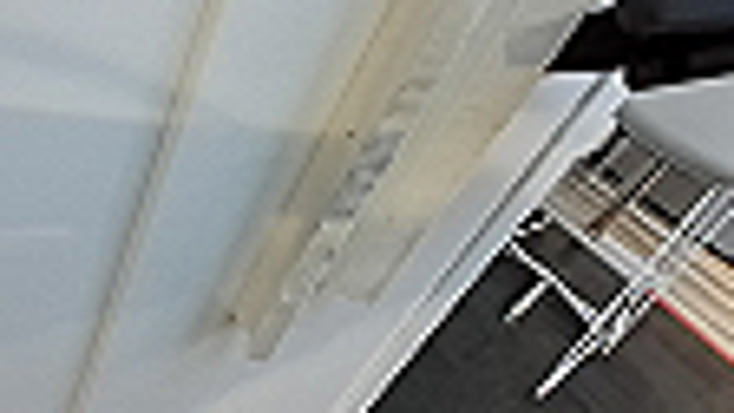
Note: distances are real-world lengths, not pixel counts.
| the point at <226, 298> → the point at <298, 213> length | 6.8 centimetres. |
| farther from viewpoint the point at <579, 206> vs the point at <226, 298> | The point at <579, 206>. |
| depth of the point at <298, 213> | 23.2 centimetres. |
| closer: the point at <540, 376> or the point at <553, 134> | The point at <553, 134>. |
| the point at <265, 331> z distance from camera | 25.2 centimetres. |
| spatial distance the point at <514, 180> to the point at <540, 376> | 154.3 centimetres. |
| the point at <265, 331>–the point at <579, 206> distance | 237.1 centimetres. |
